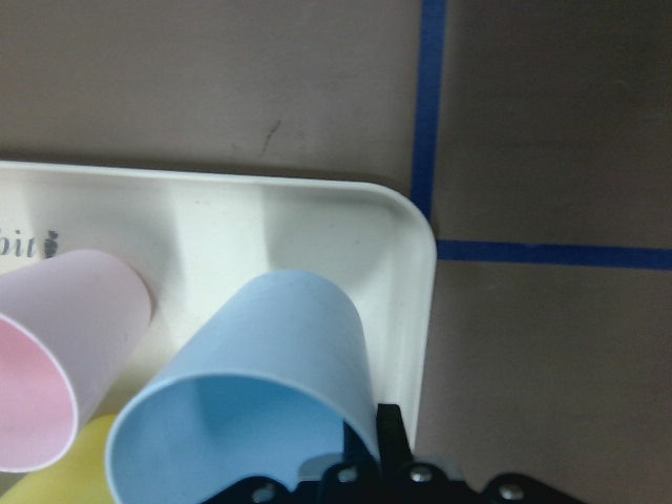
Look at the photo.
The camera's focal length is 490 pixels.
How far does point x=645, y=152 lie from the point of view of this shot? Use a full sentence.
The depth of point x=645, y=152 is 8.2in.
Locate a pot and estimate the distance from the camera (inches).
I don't see a pot.
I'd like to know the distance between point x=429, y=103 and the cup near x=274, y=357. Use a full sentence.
Measured point to point, point x=429, y=103 and the cup near x=274, y=357 are 5.3in apart.
